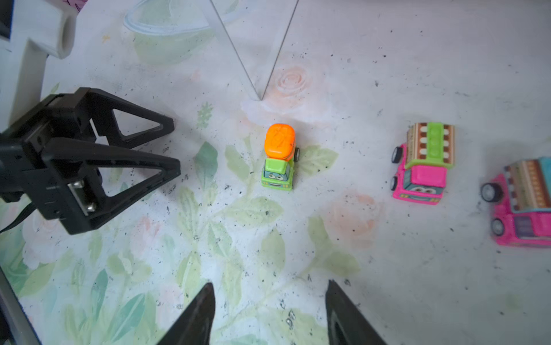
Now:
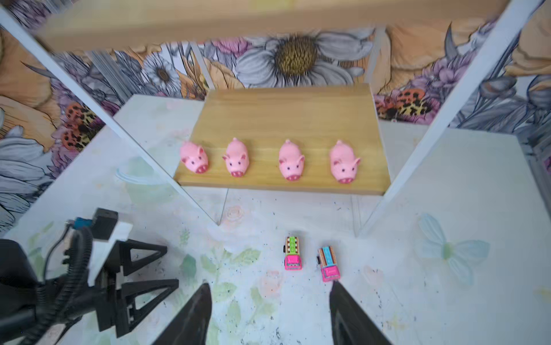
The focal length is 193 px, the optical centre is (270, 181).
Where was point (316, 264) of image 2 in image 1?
[478, 201]
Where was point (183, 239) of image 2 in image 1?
[202, 118]
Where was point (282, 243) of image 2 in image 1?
[392, 143]
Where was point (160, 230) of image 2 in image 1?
[171, 101]
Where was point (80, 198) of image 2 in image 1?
[84, 55]
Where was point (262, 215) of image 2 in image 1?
[349, 86]
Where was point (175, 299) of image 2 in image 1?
[183, 206]
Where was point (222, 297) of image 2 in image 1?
[254, 221]
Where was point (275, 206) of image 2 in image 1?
[382, 70]
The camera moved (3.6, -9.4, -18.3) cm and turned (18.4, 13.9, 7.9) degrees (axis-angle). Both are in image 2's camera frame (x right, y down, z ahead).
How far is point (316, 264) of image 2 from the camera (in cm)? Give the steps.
Match in image 1: (478, 201)
Lens distortion: small, but non-square pixels can throw off triangulation
Estimated depth ≈ 34.9 cm
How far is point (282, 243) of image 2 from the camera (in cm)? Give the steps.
Match in image 1: (392, 143)
Lens distortion: small
Corrected for the turn = (392, 143) rotated by (-18.4, -13.9, -7.9) degrees = (331, 195)
Shift in x = 331 − 282 = 49 px
Pixels from centre = 331 − 270 = 61 px
Depth = (focal length × move right − pixels from centre × move ahead) / shift = (193 × 3.6 − 61 × (-18.3)) / 49 = (694.8 − (-1116.3)) / 49 = 1811.1 / 49 = 37.0 cm
